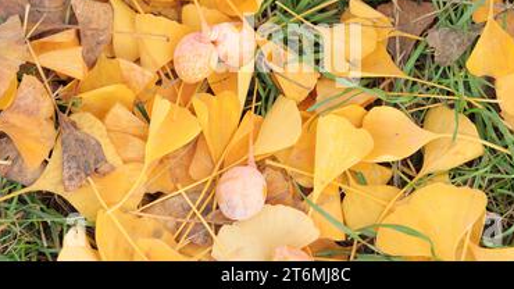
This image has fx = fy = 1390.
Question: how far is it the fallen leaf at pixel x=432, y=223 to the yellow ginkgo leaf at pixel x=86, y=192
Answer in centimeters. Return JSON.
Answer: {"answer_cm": 16.6}

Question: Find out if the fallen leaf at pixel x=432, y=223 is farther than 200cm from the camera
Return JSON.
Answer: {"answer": false}

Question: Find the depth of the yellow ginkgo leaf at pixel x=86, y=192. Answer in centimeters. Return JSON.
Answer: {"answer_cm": 66.3}

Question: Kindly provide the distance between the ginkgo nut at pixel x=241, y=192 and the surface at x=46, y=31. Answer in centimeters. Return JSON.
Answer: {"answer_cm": 12.4}

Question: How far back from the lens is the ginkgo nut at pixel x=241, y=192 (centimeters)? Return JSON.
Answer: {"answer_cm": 65.3}

